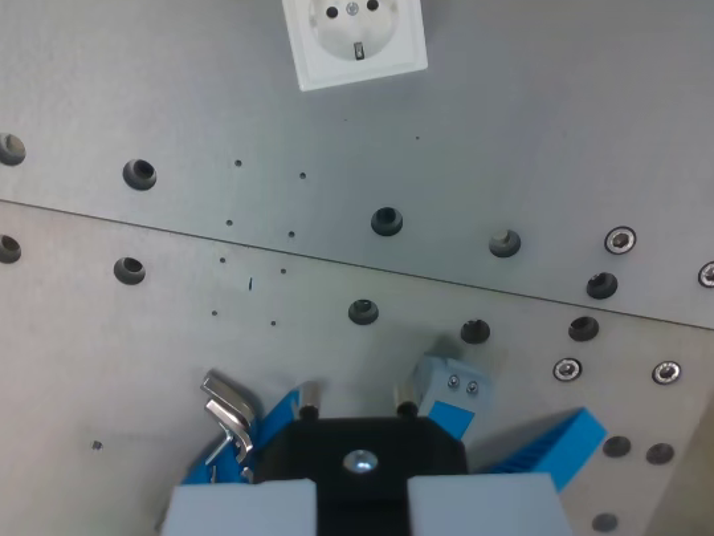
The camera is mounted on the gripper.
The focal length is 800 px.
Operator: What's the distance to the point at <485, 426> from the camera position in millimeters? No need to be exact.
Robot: 528 mm
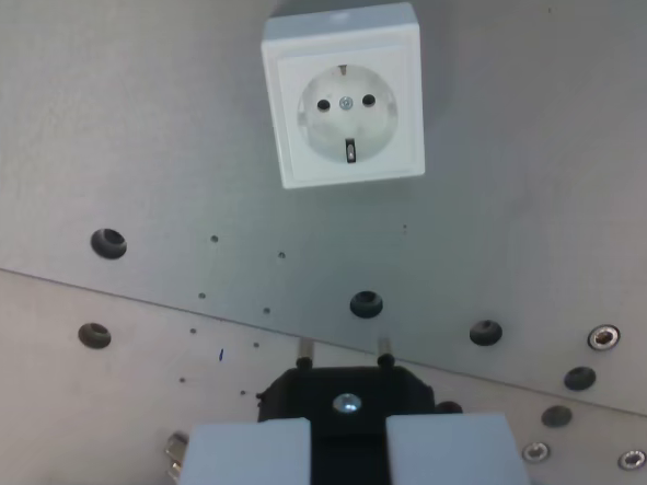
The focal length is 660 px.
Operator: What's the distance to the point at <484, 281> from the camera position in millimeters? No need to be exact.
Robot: 357 mm
